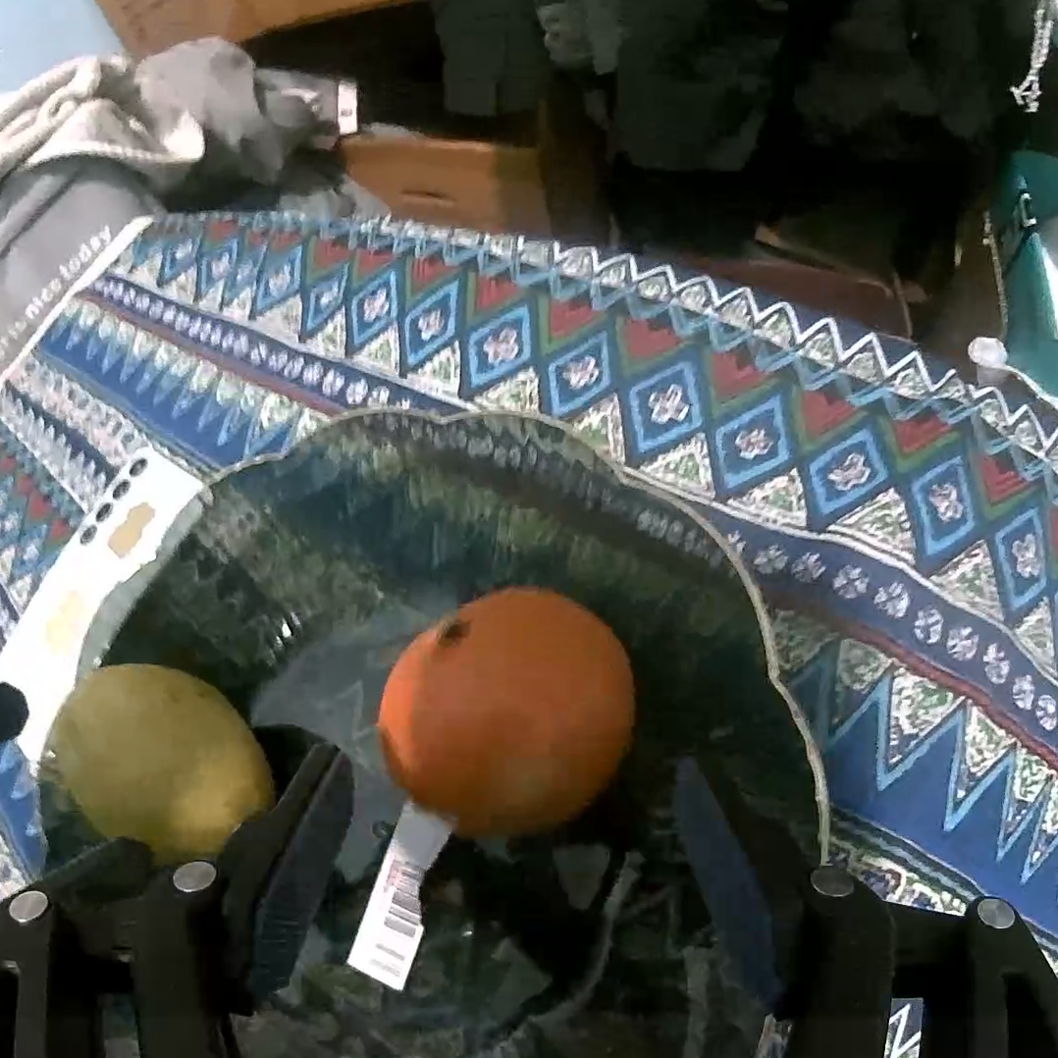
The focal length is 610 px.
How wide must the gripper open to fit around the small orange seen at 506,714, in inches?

Something like 2.3 inches.

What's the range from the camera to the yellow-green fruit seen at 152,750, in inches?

It's about 6.1 inches away.

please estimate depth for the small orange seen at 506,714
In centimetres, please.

I'd estimate 12.3 centimetres.

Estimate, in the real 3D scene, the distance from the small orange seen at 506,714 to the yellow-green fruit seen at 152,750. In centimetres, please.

Roughly 11.3 centimetres in a straight line.

